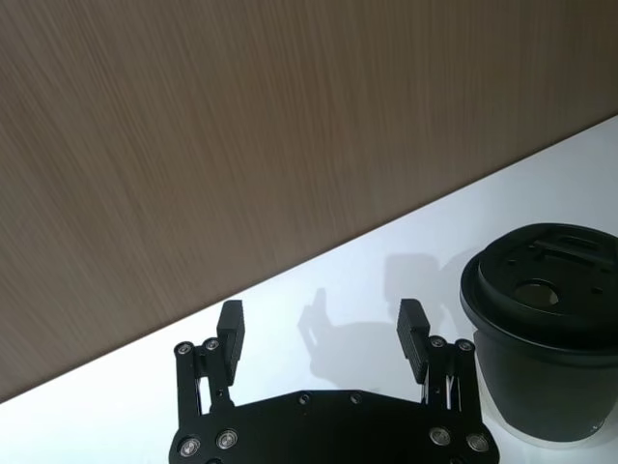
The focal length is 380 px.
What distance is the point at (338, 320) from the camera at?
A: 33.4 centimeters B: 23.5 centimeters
A
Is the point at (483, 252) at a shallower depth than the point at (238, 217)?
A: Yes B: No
A
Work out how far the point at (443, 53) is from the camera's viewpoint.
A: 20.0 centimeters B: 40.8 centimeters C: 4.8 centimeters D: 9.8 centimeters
B
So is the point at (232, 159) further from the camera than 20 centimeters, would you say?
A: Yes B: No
A
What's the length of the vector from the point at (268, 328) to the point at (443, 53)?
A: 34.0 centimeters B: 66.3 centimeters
A
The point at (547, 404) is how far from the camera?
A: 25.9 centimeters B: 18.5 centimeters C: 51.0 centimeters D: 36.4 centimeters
B
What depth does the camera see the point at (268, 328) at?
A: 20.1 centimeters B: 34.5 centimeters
B
